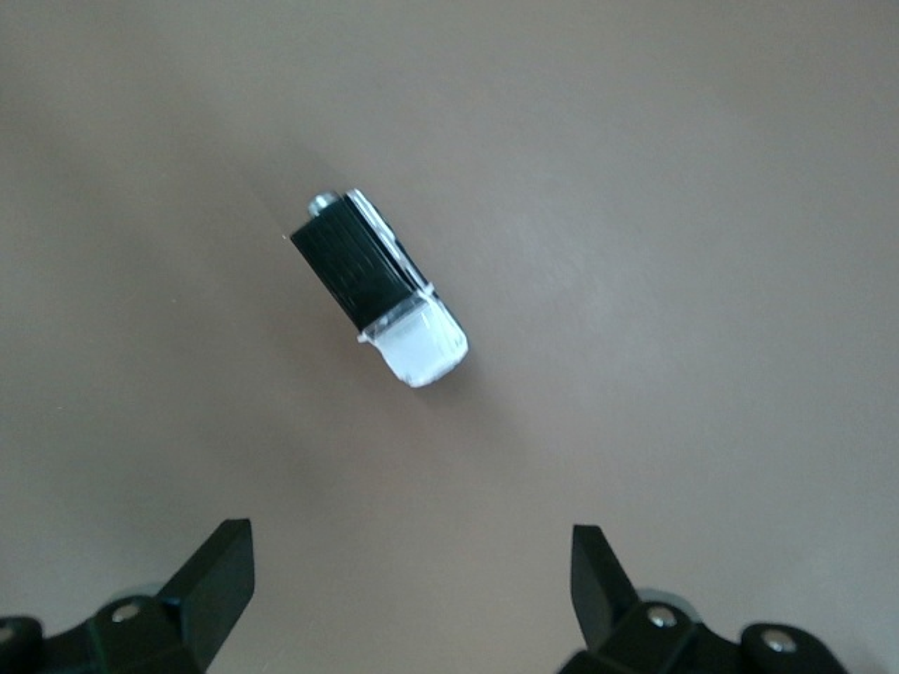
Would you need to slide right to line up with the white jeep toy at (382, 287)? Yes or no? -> No
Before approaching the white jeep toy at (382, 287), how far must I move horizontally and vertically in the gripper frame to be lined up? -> In the end effector's frame, pointing the fingers straight at the white jeep toy at (382, 287) calls for a shift of 28 mm to the left and 72 mm up.
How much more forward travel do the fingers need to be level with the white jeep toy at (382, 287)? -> The white jeep toy at (382, 287) is 160 mm ahead.
